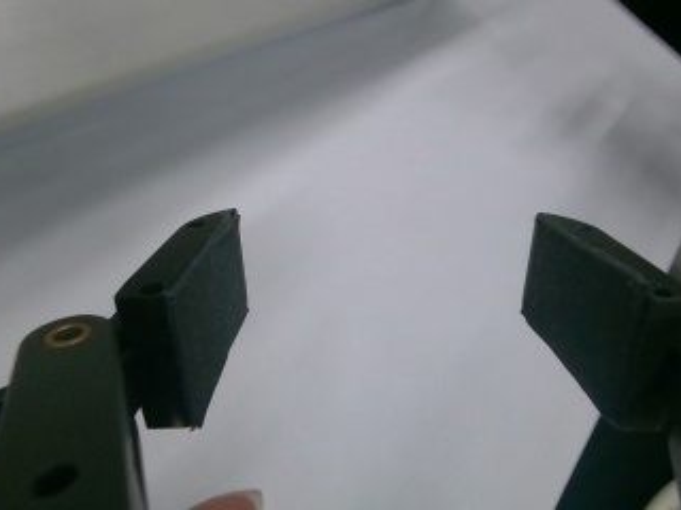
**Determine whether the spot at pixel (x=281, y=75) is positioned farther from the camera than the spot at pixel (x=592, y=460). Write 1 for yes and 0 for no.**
1

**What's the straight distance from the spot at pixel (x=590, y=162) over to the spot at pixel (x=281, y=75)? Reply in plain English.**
Straight line: 9.1 inches.

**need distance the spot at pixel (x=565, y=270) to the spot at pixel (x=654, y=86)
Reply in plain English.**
Just about 18.1 inches.

